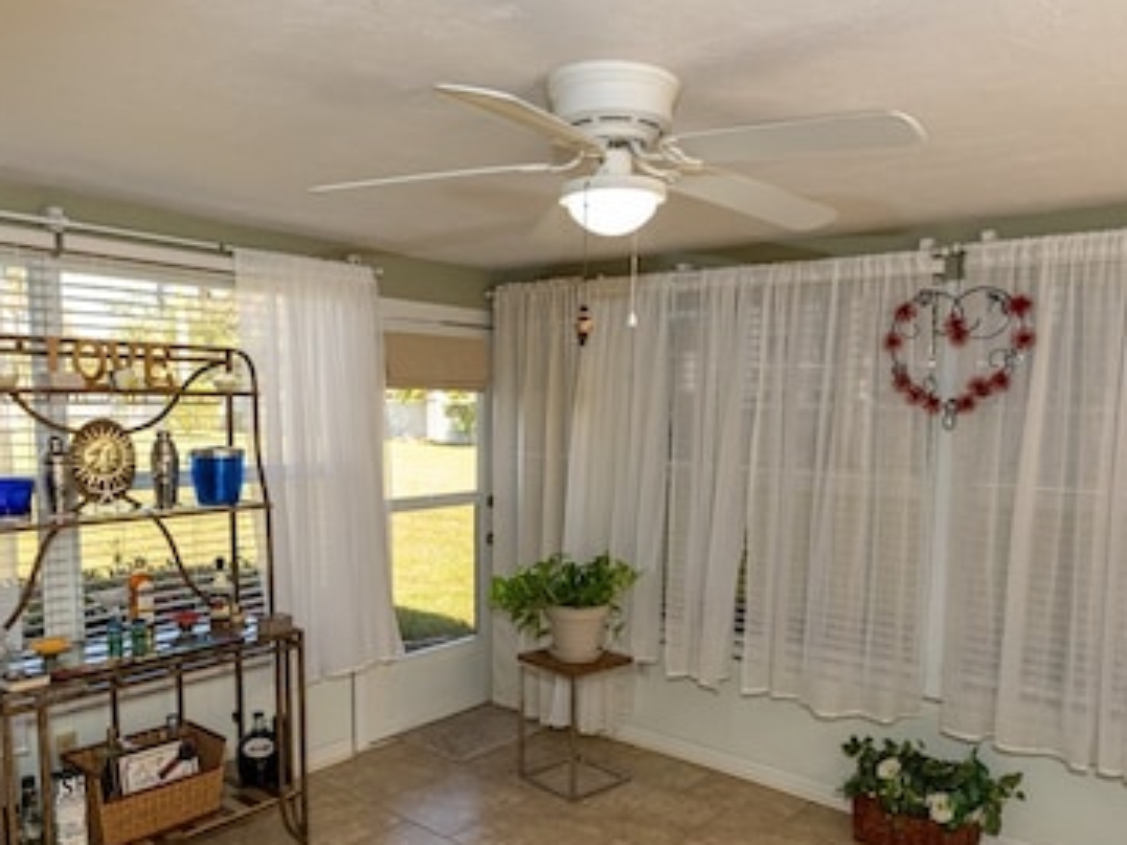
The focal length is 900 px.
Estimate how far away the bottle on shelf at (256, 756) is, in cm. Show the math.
Edge pixels: (257, 710), (260, 791)
True size ≈ 31.3 cm
Apparent size = sqrt((260 - 257)^2 + (791 - 710)^2) = 81 px
Depth = focal length * true size / apparent size = 900 * 31.3 / 81 = 347.8 cm
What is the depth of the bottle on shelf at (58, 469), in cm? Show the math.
Edge pixels: (50, 434), (61, 515)
True size ≈ 25.7 cm
Apparent size = sqrt((61 - 50)^2 + (515 - 434)^2) = 82 px
Depth = focal length * true size / apparent size = 900 * 25.7 / 82 = 282.1 cm
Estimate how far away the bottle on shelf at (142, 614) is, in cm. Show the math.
Edge pixels: (140, 570), (143, 658)
True size ≈ 29.9 cm
Apparent size = sqrt((143 - 140)^2 + (658 - 570)^2) = 88 px
Depth = focal length * true size / apparent size = 900 * 29.9 / 88 = 305.8 cm
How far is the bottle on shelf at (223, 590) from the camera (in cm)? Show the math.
Edge pixels: (221, 557), (226, 632)
True size ≈ 28.1 cm
Apparent size = sqrt((226 - 221)^2 + (632 - 557)^2) = 75 px
Depth = focal length * true size / apparent size = 900 * 28.1 / 75 = 337.2 cm
